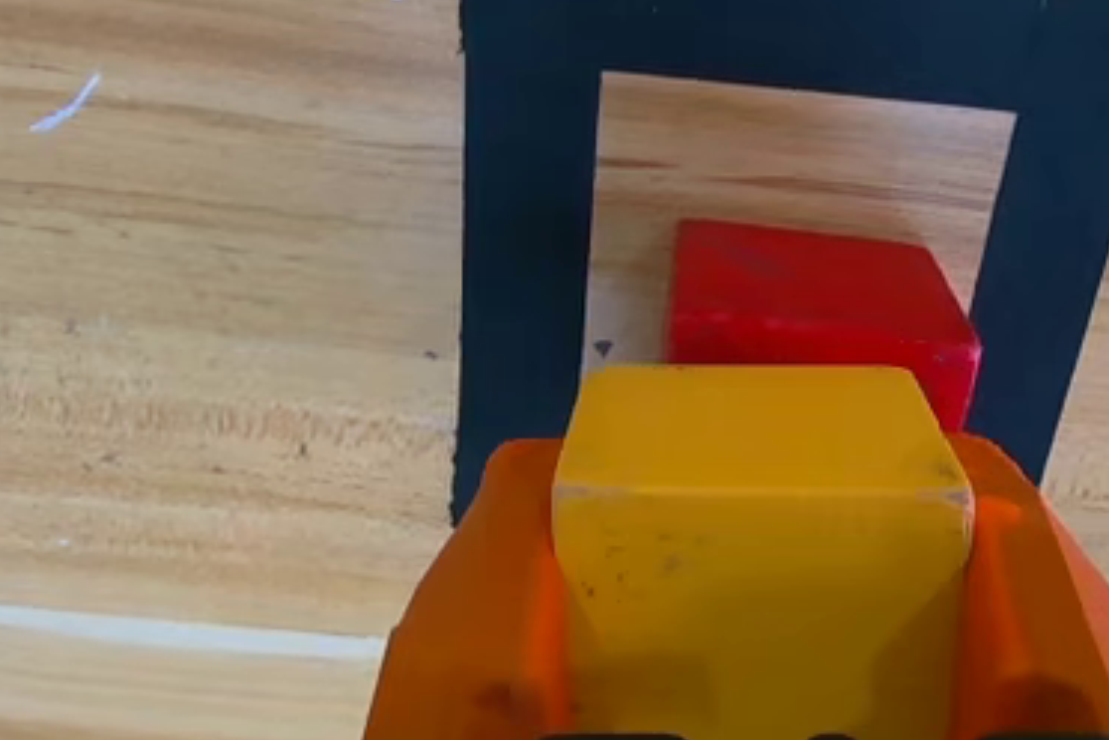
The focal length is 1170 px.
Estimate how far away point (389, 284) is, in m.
0.187
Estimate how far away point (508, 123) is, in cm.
17.5
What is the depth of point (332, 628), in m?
0.219
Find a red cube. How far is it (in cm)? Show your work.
Location: (764, 293)
Edges: (676, 274), (980, 349)
Apparent size = sqrt((980 - 676)**2 + (349 - 274)**2) = 313 px
True size ~ 4.2 cm
Depth = focal length * true size / apparent size = 1170 * 4.2 / 313 = 15.7 cm
